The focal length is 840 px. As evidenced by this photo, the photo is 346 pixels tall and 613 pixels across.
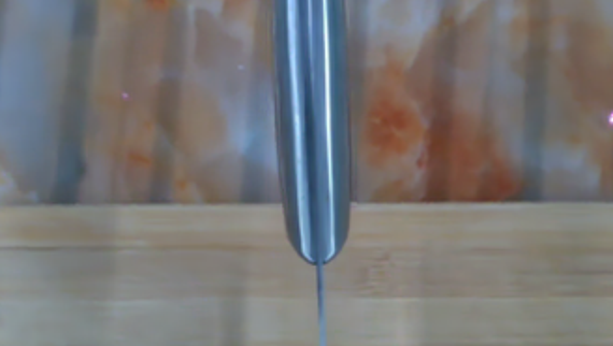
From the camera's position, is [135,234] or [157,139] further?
[157,139]

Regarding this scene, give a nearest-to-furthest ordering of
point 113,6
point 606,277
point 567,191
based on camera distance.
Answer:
point 606,277, point 567,191, point 113,6

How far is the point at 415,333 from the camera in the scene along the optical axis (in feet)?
1.104

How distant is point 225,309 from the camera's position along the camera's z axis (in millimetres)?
341

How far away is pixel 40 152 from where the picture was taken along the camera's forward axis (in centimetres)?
37.4

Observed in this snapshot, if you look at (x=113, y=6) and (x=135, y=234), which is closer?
(x=135, y=234)

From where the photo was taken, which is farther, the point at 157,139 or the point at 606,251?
the point at 157,139

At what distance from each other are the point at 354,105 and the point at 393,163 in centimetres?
3.1

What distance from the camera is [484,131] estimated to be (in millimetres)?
368

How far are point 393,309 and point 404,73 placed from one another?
10.6 cm

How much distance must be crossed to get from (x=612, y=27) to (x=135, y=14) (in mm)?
212

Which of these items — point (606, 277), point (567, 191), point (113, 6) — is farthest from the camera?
point (113, 6)

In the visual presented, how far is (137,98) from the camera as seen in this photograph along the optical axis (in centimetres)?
37.7

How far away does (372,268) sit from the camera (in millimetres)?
342

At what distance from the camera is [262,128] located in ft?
1.223

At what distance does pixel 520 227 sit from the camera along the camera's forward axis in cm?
34.3

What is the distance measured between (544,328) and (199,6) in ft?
0.670

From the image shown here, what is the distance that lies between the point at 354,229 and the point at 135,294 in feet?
0.305

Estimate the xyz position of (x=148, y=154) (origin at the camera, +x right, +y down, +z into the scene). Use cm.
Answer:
(-6.9, -0.8, 37.2)

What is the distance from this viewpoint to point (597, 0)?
377 mm

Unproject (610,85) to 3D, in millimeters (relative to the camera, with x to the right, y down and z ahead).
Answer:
(133, -38, 370)

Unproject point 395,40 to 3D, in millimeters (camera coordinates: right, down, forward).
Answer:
(39, -59, 378)

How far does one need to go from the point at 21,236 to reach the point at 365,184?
0.475 feet
